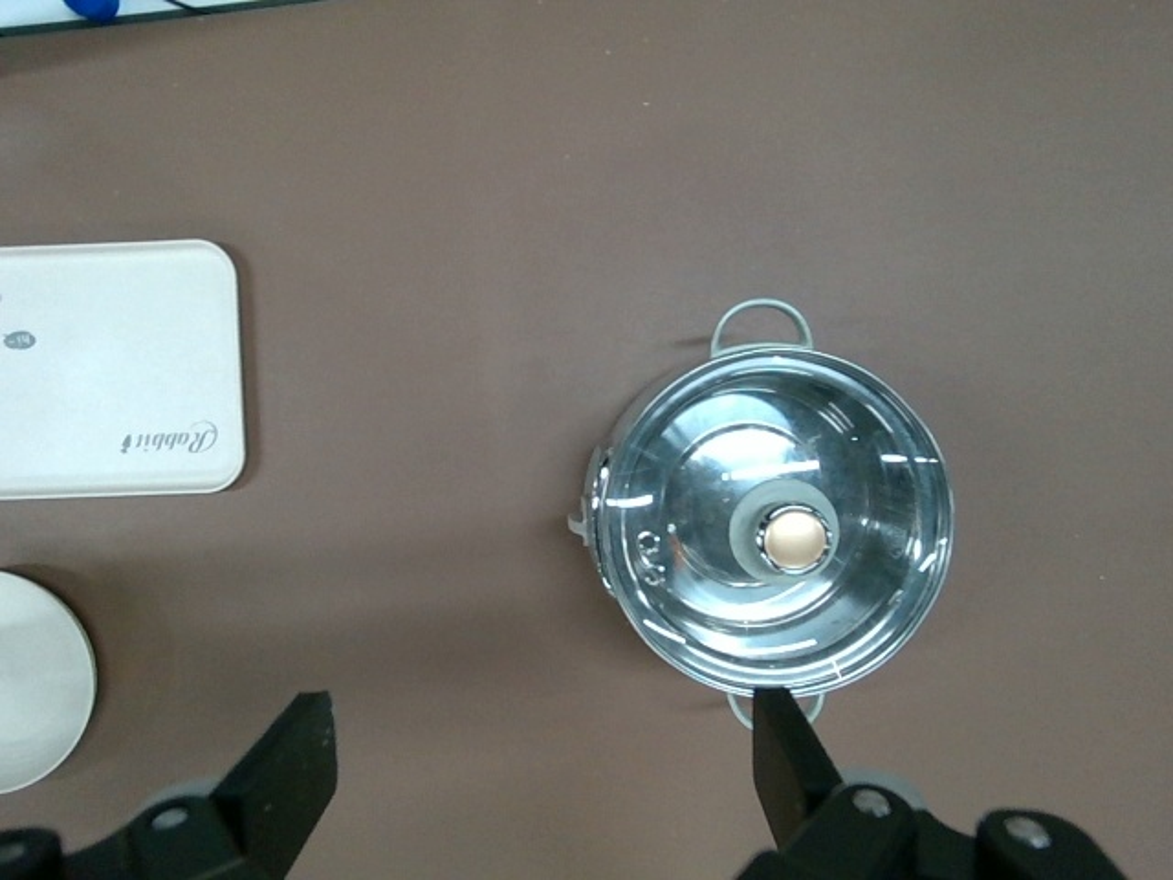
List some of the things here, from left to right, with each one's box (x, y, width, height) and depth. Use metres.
white rectangular device: [0, 240, 246, 260], 0.616 m
white round plate: [0, 572, 97, 222], 0.618 m
glass lidded pot: [570, 299, 383, 398], 0.442 m

